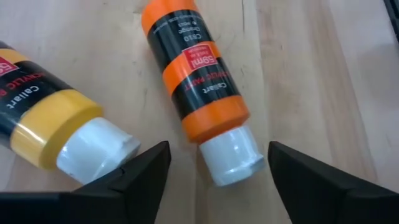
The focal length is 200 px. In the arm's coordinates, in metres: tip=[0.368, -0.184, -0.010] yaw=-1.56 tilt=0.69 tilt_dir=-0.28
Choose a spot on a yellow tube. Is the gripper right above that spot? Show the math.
Yellow tube: at (43, 115)
Where the gripper would land: (220, 148)
Offset right in the image ≈ -0.075 m
Offset up in the image ≈ 0.007 m
Image right, in the arm's axes = (cos(yaw), sin(yaw)) = (cos(-1.56), sin(-1.56)) = (0.011, -1.000)
Image up, in the arm's axes = (-sin(yaw), cos(yaw)) = (1.000, 0.011)
Move = offset right × image right + offset up × image up = -0.075 × (0.011, -1.000) + 0.007 × (1.000, 0.011) = (0.006, 0.075) m
Target = tip + move = (0.368, -0.184) + (0.006, 0.075) = (0.374, -0.109) m
Length of the move = √(0.006² + 0.075²) = 0.075 m
Lined up (within 0.02 m)? 0.075 ≥ 0.02, so no
